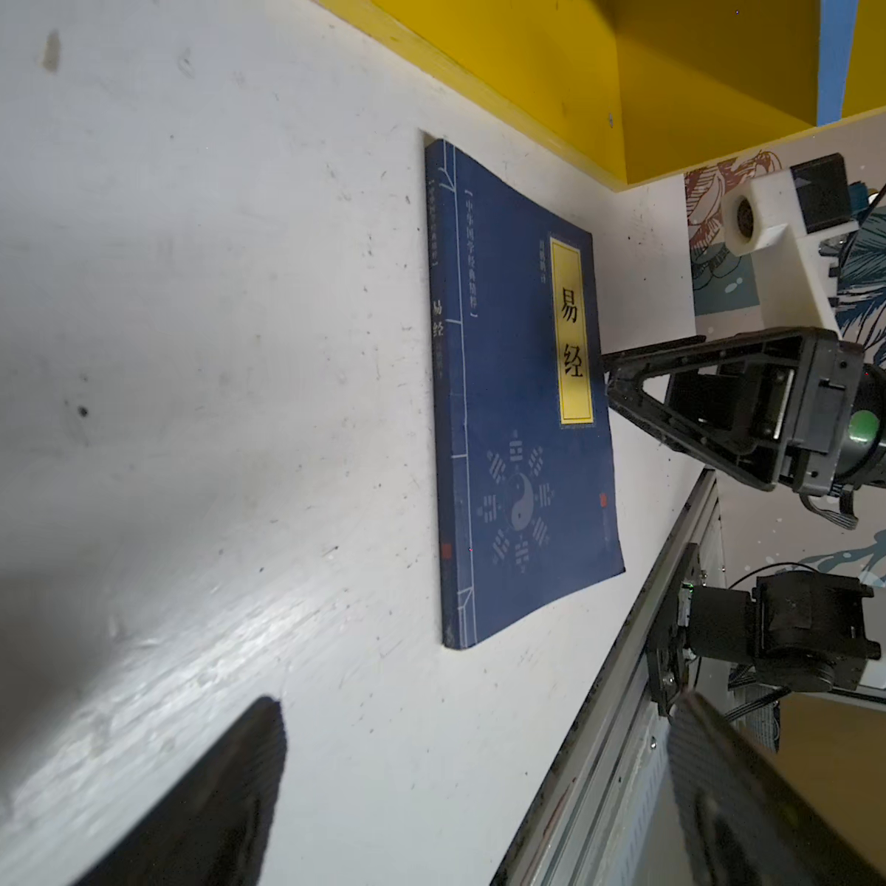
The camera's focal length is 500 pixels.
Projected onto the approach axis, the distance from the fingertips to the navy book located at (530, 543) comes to 13 centimetres.
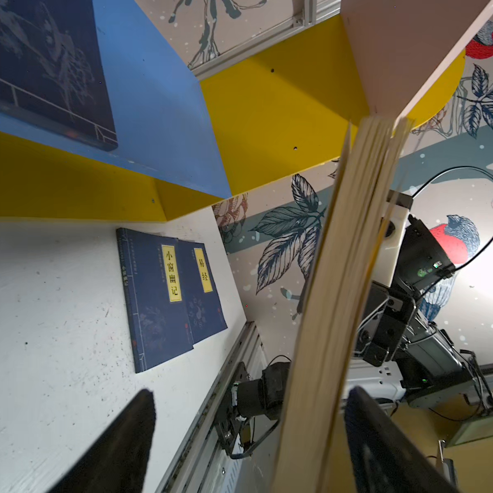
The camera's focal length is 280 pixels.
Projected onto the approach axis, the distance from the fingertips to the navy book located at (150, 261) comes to 32 centimetres.
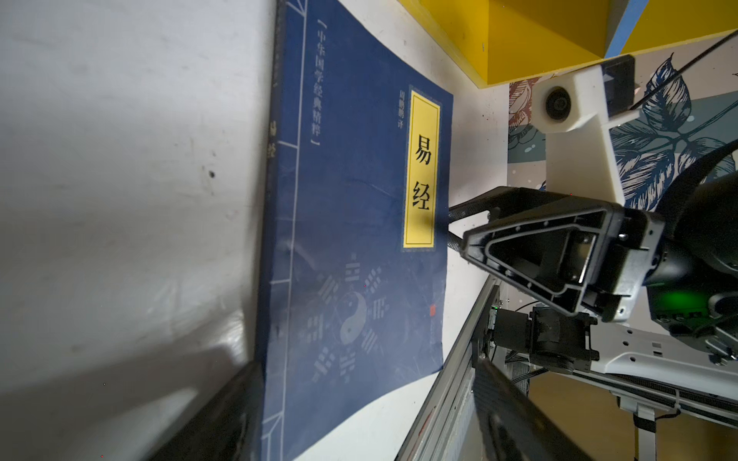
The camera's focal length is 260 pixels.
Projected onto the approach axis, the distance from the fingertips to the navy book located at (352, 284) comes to 4 centimetres.
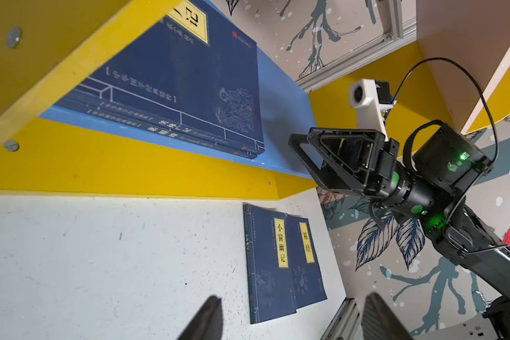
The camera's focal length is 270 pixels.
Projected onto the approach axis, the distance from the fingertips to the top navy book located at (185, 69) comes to 15 centimetres.
